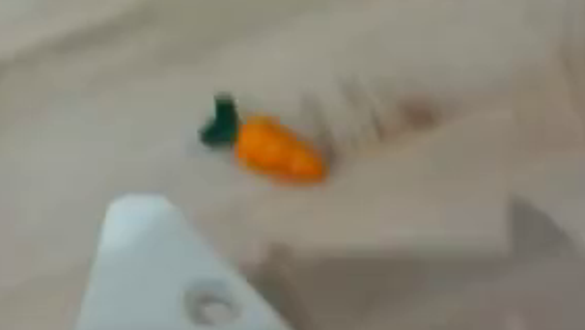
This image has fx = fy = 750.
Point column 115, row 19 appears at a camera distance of 50.6 cm.
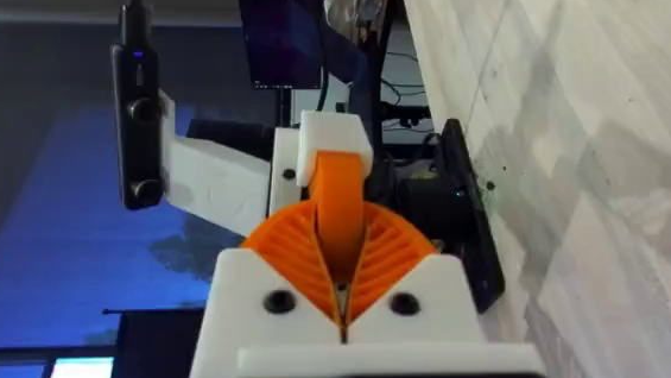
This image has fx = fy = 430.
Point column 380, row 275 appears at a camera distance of 15.6 cm.
